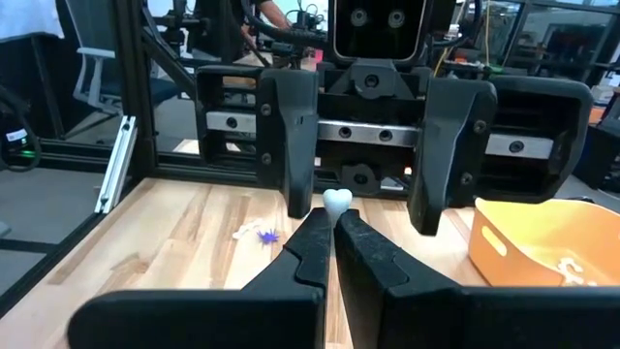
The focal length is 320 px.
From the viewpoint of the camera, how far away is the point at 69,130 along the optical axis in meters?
2.698

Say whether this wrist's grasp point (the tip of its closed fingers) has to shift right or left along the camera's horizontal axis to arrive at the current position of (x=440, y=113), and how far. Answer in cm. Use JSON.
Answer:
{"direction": "right", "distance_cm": 4.4}

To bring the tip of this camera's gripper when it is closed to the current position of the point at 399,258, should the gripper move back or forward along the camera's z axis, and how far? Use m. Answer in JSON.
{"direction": "back", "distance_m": 0.039}

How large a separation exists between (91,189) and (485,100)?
0.559m

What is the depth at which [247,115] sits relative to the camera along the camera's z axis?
164mm

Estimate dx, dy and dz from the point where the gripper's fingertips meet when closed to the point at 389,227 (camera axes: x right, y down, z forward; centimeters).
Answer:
(11.6, 6.6, 37.0)

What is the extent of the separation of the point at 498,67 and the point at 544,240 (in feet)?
16.127

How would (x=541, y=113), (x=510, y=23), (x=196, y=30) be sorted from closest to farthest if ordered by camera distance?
(x=541, y=113) < (x=196, y=30) < (x=510, y=23)

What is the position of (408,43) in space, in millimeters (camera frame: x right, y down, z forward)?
(51, -65, 159)

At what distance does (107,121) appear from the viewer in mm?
3095

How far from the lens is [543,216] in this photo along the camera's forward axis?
0.445 m

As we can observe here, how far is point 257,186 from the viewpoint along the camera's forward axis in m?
0.544

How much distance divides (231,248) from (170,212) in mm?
122

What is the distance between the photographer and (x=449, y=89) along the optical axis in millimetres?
129

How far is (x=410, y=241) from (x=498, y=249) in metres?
0.115

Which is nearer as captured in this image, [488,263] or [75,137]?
[488,263]

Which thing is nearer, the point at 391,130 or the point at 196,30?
the point at 391,130

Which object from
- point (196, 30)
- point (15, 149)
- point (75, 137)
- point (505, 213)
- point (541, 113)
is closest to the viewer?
point (541, 113)

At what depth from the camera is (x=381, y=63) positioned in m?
0.161

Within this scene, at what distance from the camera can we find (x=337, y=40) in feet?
0.541

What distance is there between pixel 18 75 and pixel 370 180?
2.940 meters

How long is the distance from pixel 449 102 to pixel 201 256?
341 mm

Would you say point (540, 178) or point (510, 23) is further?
point (510, 23)

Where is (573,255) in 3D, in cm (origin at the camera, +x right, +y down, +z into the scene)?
(38.9, 12.1, 45.2)

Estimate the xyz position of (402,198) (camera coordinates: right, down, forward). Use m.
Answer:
(0.168, 0.046, 0.553)

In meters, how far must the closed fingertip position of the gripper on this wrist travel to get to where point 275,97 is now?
0.067

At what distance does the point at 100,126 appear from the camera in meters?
2.975
